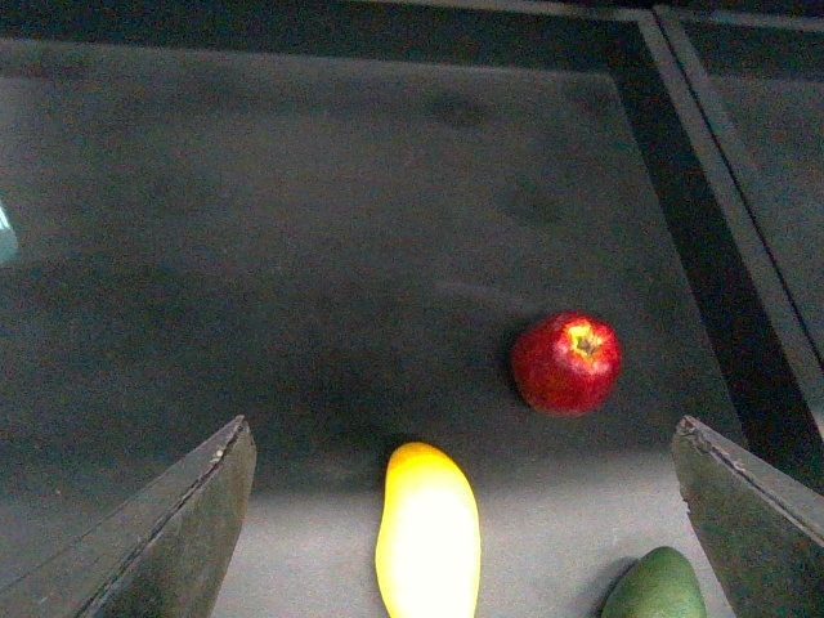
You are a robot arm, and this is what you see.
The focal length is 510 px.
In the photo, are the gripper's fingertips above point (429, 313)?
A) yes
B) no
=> B
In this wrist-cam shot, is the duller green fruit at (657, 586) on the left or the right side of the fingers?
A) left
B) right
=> B
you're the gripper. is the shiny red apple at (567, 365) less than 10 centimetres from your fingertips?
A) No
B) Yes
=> A
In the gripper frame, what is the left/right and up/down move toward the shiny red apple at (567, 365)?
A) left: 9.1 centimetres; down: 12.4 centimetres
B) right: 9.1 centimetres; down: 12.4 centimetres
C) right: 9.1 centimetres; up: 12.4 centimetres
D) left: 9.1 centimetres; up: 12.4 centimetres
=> B
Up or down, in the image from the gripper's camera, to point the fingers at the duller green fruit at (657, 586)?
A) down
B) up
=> A
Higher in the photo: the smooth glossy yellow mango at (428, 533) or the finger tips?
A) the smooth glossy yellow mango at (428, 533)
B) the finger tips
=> B
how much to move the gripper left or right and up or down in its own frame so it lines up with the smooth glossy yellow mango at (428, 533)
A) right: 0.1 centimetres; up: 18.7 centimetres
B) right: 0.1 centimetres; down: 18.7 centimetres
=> B
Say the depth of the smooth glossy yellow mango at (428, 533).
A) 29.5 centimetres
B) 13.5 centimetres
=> A
